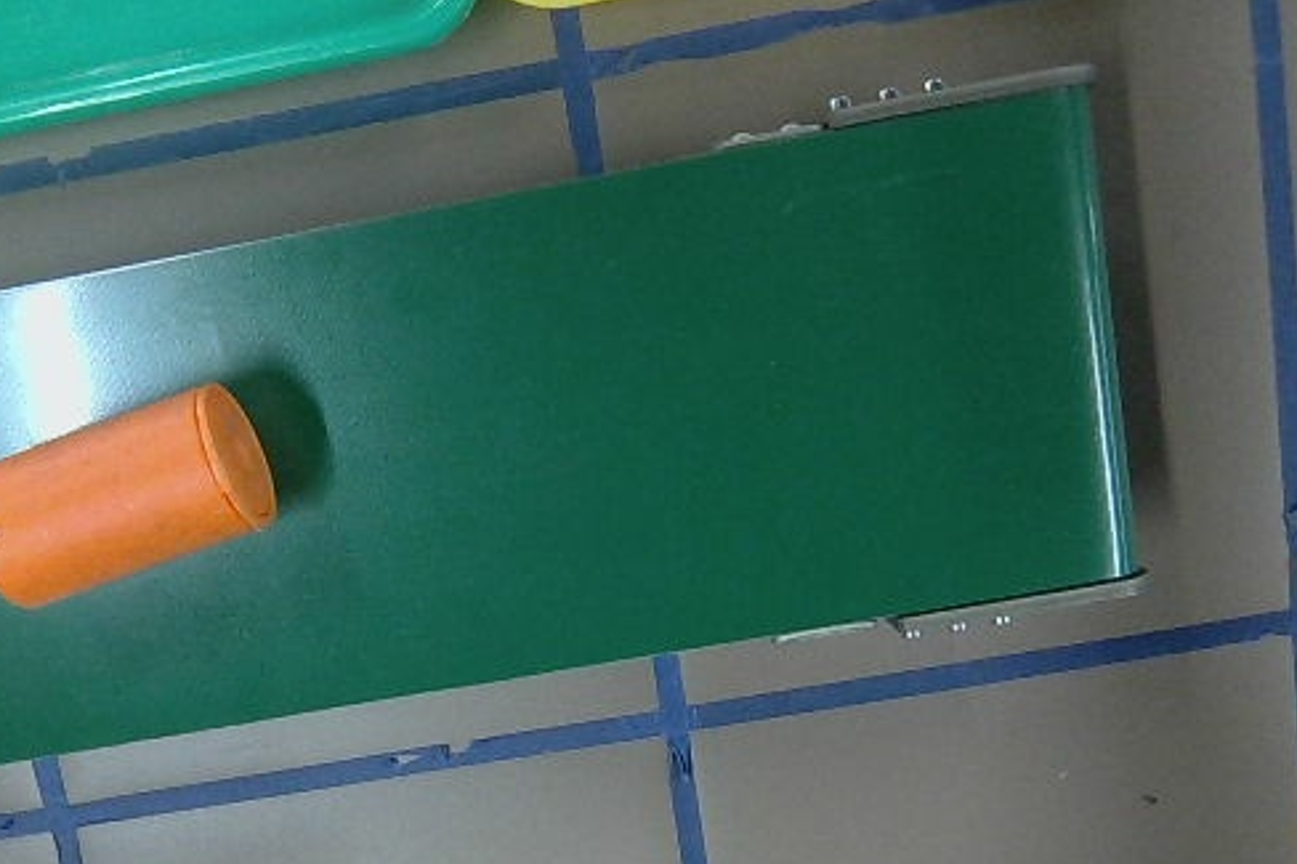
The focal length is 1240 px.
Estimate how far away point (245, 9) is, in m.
0.425
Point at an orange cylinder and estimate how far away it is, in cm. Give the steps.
Location: (160, 482)
Edges: (90, 425), (140, 568)
Apparent size = √((140 − 90)² + (568 − 425)²) = 151 px
Real size ≈ 4.5 cm
Depth = focal length × real size ÷ apparent size = 1240 × 4.5 ÷ 151 = 37.0 cm
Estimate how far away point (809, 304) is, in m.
0.374
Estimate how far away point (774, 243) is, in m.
0.371
